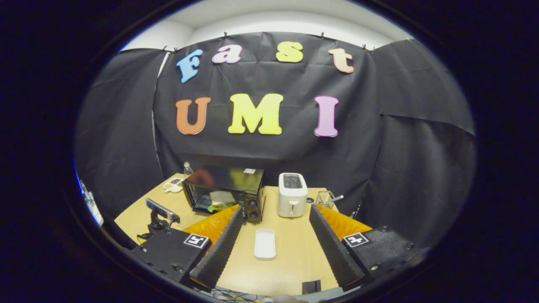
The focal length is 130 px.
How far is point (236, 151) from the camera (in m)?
0.887
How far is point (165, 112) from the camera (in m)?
0.834
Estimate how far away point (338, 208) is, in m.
0.944
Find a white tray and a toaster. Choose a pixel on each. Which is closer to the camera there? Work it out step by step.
White tray: pixel (264, 244), depth ~ 39.0 cm
Toaster: pixel (292, 194), depth ~ 52.3 cm
Depths: 39.0 < 52.3
Closer: white tray
